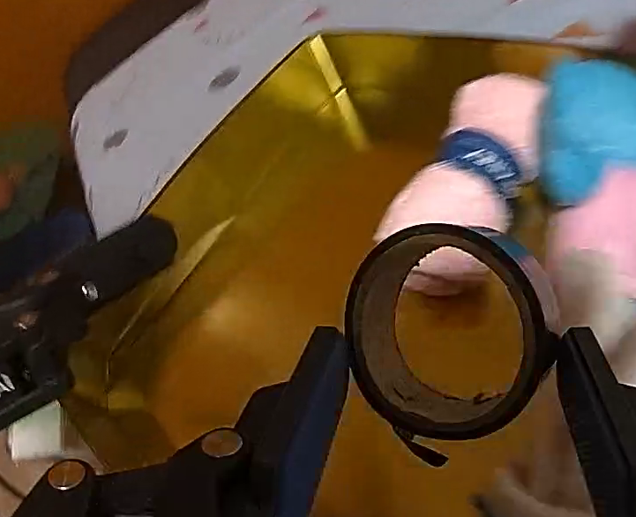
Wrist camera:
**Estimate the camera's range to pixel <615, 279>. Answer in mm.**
155 millimetres

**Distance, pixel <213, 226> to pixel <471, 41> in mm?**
190 millimetres

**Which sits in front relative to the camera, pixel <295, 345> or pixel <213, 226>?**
Pixel <295, 345>

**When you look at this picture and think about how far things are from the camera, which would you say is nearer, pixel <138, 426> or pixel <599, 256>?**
Pixel <599, 256>

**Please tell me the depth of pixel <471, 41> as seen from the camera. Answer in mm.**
271 millimetres

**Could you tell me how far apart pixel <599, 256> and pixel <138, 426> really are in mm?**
246 millimetres

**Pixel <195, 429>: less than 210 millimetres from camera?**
No

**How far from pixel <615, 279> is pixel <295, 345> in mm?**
159 millimetres

